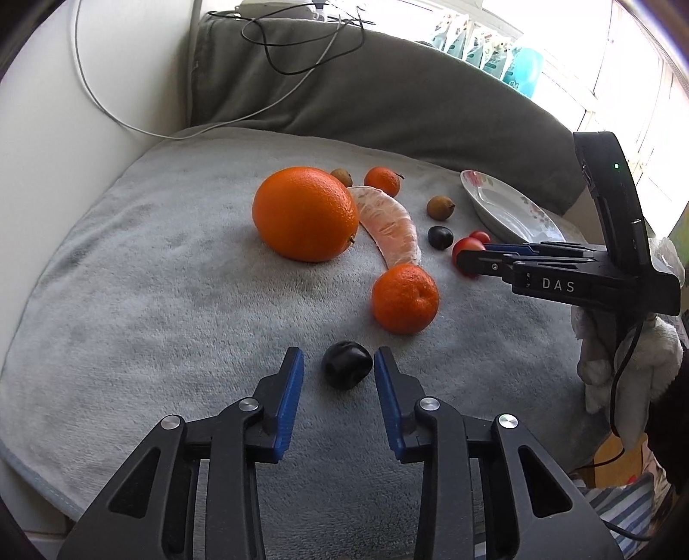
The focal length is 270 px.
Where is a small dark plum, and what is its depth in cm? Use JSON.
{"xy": [347, 365], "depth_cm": 12.0}
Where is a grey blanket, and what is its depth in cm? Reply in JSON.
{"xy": [151, 302], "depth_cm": 13.3}
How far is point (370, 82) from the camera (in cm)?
30.8
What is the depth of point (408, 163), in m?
0.34
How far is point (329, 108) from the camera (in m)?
0.34
